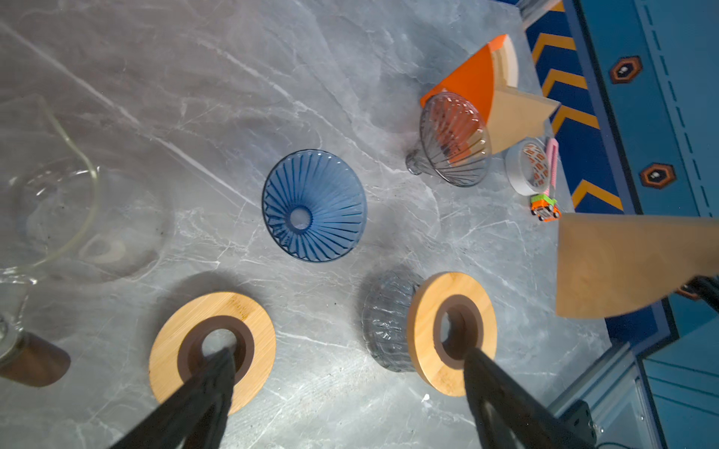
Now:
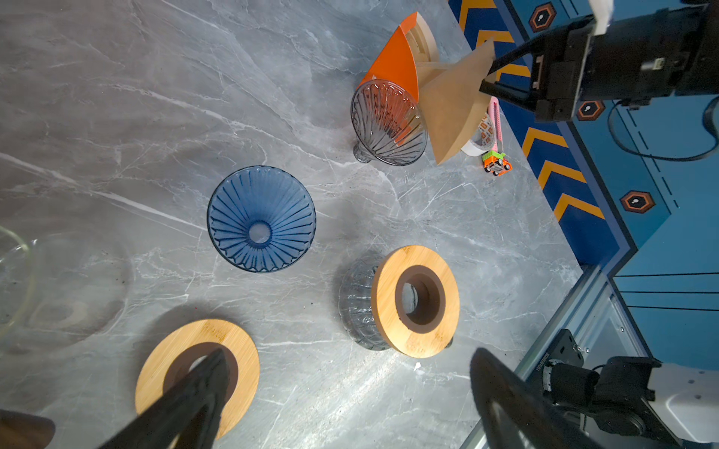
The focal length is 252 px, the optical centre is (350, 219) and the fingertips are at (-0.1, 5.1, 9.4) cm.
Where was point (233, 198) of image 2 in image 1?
[288, 177]
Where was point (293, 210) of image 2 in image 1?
[342, 204]
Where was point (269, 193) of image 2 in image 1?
[322, 181]
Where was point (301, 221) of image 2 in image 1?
[348, 217]
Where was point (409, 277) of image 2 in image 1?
[451, 305]
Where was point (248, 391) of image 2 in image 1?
[259, 377]
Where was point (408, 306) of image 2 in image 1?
[443, 335]
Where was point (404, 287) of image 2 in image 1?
[444, 315]
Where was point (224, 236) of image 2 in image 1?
[273, 213]
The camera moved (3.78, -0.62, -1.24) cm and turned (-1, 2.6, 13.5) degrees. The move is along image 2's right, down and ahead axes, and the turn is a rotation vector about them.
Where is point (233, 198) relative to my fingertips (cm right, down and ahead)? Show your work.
In image 1: (288, 177)
Lens distortion: small
Without the rotation = (288, 177) rotated by (1, -2.6, -13.5) degrees = (267, 189)
Parallax in x = 267 - 233 = 34 px
Pixels from centre = 267 - 350 = -83 px
Depth = (focal length · move right - pixels from centre · move ahead) / parallax = (252 · 3.78 - (-83) · (-1.24)) / 34 = (952.56 - 102.92) / 34 = 849.64 / 34 = 25.0 cm
Right of the camera ≈ -11.6 cm
Down from the camera ≈ -1.9 cm
From the fingertips = (right, down, depth) - fingertips = (-11.6, -1.9, 25.0) - (-0.1, 5.1, 9.4) = (-11.5, -7.0, 15.6) cm
If I closed now, would that point be between the fingertips? no
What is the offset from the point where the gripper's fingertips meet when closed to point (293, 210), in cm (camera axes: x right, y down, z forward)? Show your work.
In image 1: (342, 204)
Lens distortion: small
Without the rotation = (342, 204) rotated by (1, -2.6, -13.5) degrees = (327, 203)
Parallax in x = 327 - 293 = 34 px
Pixels from centre = 327 - 350 = -23 px
Depth = (focal length · move right - pixels from centre · move ahead) / parallax = (252 · 3.78 - (-23) · (-1.24)) / 34 = (952.56 - 28.52) / 34 = 924.04 / 34 = 27.2 cm
Right of the camera = (x - centre x) · depth / focal length = (293 - 350) · 27.2 / 252 = -6.2 cm
Down from the camera = (y - centre y) · depth / focal length = (210 - 219) · 27.2 / 252 = -1.0 cm
From the fingertips = (right, down, depth) - fingertips = (-6.2, -1.0, 27.2) - (-0.1, 5.1, 9.4) = (-6.1, -6.1, 17.8) cm
If I closed now, would that point be between the fingertips? no
